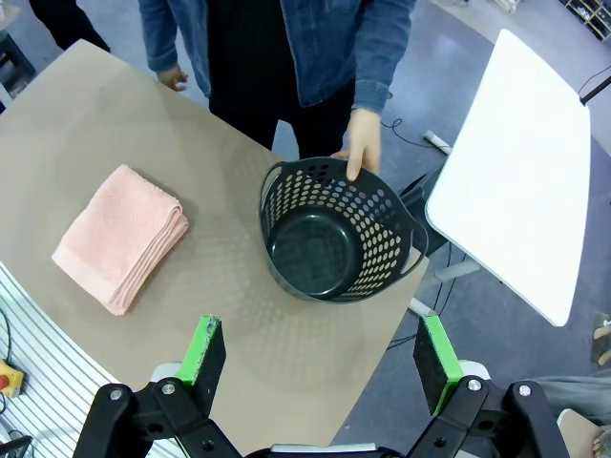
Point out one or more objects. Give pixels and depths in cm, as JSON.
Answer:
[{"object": "towel", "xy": [120, 236], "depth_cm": 60.7}, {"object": "basket", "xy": [336, 230], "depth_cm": 74.5}]

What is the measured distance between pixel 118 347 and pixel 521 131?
1340 mm

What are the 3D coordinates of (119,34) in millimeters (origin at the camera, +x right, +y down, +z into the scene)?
(-1296, -1397, 1859)

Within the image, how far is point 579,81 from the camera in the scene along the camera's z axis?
7.477 feet

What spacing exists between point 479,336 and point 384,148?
121.2 centimetres

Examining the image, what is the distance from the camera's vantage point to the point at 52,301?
1.920 ft

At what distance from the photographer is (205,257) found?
68.4 cm

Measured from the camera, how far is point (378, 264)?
2.076 ft

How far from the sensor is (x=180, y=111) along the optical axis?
768mm

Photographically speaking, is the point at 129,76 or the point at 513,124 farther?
the point at 513,124

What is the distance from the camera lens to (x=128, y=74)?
771 millimetres

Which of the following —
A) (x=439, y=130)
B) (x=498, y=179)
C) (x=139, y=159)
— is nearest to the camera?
(x=139, y=159)

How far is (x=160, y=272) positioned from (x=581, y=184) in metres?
1.437

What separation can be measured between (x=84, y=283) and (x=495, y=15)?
3293mm

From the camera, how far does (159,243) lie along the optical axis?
630 millimetres

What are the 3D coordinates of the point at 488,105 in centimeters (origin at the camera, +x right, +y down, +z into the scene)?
(61.8, -44.5, 100.6)

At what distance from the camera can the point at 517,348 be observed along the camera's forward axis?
171.7 cm

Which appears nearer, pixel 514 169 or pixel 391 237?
pixel 391 237
